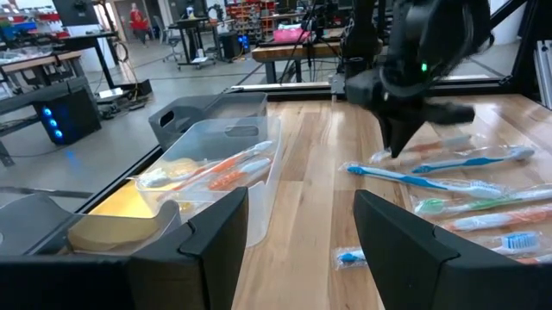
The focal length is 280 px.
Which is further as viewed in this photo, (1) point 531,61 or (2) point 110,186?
(1) point 531,61

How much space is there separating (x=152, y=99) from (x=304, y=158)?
3.914 metres

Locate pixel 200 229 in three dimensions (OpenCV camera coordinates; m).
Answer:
(-0.020, 0.018, 0.072)

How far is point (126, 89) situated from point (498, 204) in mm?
4207

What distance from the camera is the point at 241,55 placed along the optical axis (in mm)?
4850

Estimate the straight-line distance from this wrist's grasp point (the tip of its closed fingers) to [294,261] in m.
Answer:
0.196

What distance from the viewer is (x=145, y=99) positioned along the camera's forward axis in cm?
391.7

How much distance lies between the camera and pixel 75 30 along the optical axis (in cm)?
339.2

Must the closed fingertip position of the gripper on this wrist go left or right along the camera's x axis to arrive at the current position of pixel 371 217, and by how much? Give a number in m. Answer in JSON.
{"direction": "right", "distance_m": 0.020}

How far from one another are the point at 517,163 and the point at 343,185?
251 millimetres

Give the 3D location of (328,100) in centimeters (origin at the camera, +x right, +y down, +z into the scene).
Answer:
(13.1, -15.1, 73.3)

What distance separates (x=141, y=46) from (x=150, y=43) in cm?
19.9

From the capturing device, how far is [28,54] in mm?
2907

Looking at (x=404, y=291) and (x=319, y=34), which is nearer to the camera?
(x=404, y=291)

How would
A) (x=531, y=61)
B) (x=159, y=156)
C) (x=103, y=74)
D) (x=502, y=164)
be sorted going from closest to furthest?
(x=502, y=164) → (x=159, y=156) → (x=531, y=61) → (x=103, y=74)

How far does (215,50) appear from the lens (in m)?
4.886

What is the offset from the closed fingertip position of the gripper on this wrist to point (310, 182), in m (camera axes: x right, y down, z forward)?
(0.037, 0.017, 0.295)

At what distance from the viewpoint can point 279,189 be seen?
40.0cm

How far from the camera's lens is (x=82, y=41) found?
3382 millimetres

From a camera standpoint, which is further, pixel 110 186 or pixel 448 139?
pixel 448 139

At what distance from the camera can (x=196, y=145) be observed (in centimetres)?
47.1

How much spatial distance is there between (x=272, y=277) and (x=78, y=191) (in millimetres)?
2424

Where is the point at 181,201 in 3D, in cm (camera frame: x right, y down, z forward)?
(-10.8, 4.9, 31.2)

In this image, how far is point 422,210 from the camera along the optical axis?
32.0 cm

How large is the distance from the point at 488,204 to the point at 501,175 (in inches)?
3.30

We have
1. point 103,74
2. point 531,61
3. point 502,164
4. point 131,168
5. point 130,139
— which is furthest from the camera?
point 103,74

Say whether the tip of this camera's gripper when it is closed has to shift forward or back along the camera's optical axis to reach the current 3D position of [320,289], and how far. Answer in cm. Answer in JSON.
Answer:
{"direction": "forward", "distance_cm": 14.4}
